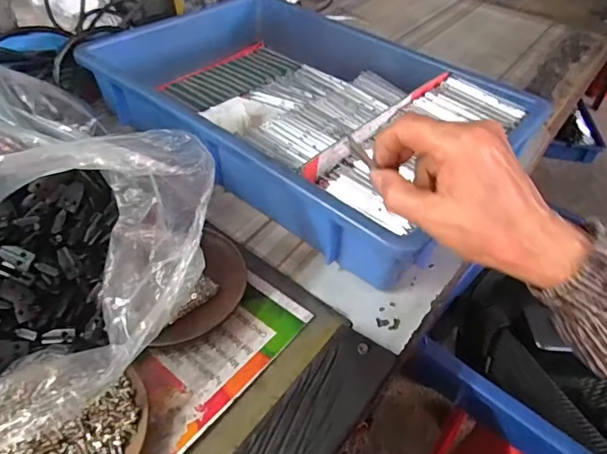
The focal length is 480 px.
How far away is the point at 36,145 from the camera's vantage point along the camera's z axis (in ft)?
1.012

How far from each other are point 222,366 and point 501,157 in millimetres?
231

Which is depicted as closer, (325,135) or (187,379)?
(187,379)

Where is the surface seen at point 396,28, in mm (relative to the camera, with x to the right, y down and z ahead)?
(168, -358, 853)

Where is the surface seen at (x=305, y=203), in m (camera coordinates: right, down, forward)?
(0.002, -0.019, 0.386)

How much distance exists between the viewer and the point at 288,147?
46.2cm

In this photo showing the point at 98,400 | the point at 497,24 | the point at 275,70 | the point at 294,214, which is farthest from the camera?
the point at 497,24

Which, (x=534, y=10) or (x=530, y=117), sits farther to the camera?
(x=534, y=10)

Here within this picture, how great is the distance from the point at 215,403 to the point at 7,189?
19.3 cm

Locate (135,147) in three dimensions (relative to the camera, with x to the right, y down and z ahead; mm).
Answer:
(-109, -52, 313)

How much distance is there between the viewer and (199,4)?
0.659 meters

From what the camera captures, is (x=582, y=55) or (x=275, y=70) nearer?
(x=275, y=70)

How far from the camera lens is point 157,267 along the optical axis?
333 mm

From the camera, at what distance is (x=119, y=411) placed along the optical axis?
300mm

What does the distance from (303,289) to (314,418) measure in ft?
0.368

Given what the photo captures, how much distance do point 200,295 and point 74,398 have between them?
10.9 centimetres

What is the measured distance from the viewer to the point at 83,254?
0.352m

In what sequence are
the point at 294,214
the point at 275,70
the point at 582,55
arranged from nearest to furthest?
the point at 294,214 < the point at 275,70 < the point at 582,55

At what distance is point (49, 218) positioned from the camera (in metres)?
0.348

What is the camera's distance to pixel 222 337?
14.27 inches

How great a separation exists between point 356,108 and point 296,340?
0.290 m

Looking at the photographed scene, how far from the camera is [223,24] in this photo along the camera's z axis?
663 mm

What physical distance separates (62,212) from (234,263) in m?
0.133
